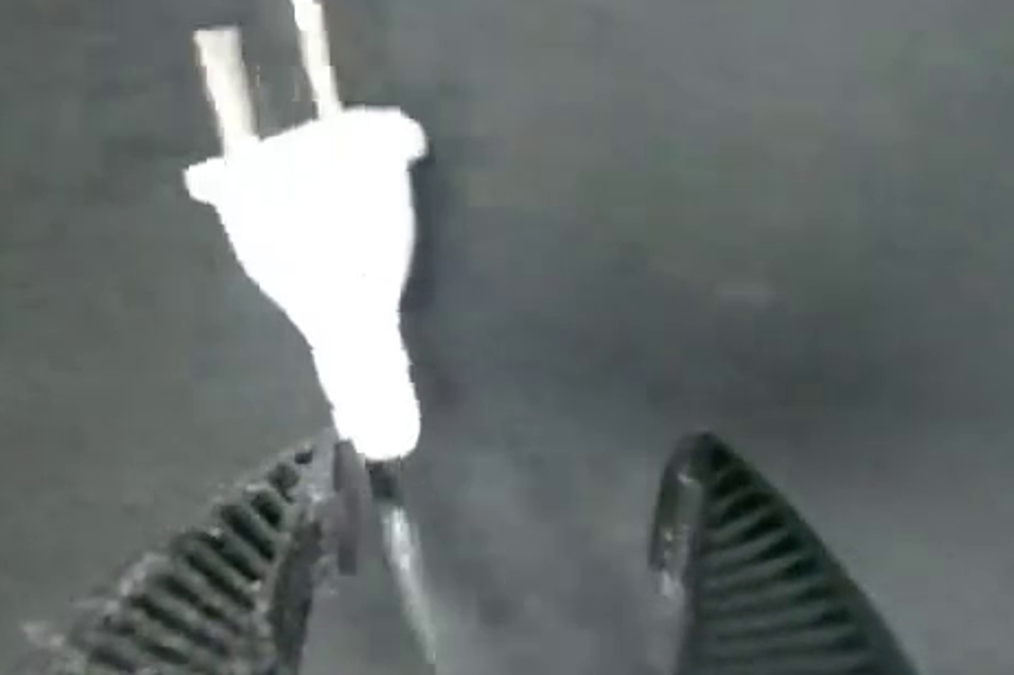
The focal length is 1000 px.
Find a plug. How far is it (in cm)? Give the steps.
Position in the image: (306, 187)
Edges: (249, 276), (408, 177)
Span in pixels = √((408 - 249)² + (276 - 177)²) = 187 px
True span ≈ 2.3 cm
Depth = focal length · true span / span in pixels = 1000 · 2.3 / 187 = 12.3 cm
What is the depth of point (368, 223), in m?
0.12
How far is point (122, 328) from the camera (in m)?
0.14
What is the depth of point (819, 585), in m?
0.10
